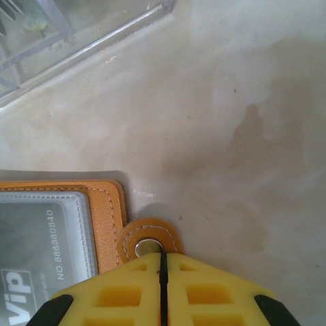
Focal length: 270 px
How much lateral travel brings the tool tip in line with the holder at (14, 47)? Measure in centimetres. 5.6 to the left
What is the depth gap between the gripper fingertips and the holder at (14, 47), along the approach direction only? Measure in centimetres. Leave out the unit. 4.0
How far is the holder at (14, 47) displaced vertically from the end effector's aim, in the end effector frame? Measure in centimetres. 6.9 up
